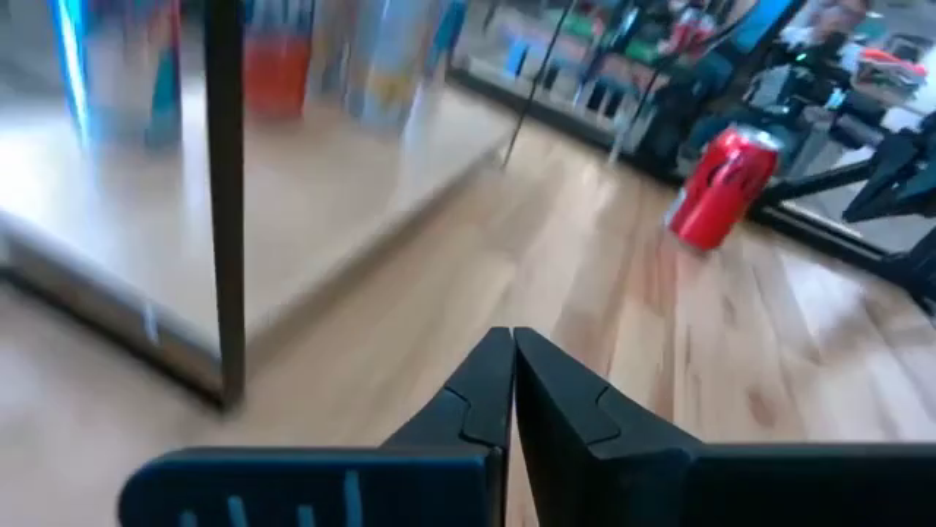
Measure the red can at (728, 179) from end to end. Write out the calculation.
Actual span ~ 12.8 cm
Opposite edges: (690, 243), (758, 131)
Span in the image = sqrt((758 - 690)**2 + (243 - 131)**2) = 131 px
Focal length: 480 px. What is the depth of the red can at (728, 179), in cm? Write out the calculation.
Distance from the camera = focal length * actual span / span in the image = 480 * 12.8 / 131 = 46.9 cm
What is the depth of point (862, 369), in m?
0.413
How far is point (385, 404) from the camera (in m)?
0.235
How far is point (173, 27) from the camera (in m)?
0.240
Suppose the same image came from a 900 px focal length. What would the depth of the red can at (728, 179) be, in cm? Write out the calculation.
Distance from the camera = focal length * actual span / span in the image = 900 * 12.8 / 131 = 87.9 cm
